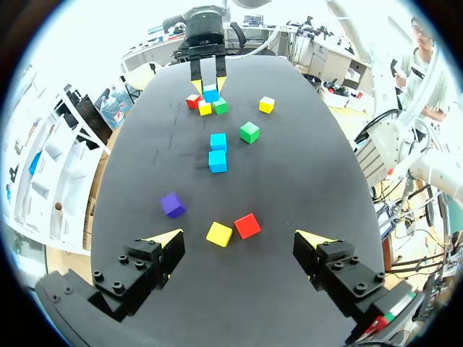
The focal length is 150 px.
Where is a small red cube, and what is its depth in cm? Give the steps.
Location: (248, 227)
Edges: (238, 231), (256, 222)
Size in the image = √((256 - 238)² + (231 - 222)²) = 20 px
True size ≈ 3.0 cm
Distance = focal length × true size / size in the image = 150 × 3.0 / 20 = 22.5 cm
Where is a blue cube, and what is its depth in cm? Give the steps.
Location: (218, 158)
Edges: (217, 150), (217, 172)
Size in the image = 172 - 150 = 22 px
True size ≈ 4.0 cm
Distance = focal length × true size / size in the image = 150 × 4.0 / 22 = 27.3 cm
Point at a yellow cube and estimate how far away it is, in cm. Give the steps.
Location: (219, 234)
Edges: (215, 243), (223, 225)
Size in the image = √((223 - 215)² + (243 - 225)²) = 20 px
True size ≈ 2.9 cm
Distance = focal length × true size / size in the image = 150 × 2.9 / 20 = 21.8 cm
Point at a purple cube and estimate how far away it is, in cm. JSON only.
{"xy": [172, 206], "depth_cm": 23.3}
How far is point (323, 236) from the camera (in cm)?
22.9
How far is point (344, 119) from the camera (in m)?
1.477
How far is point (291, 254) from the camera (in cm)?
21.9
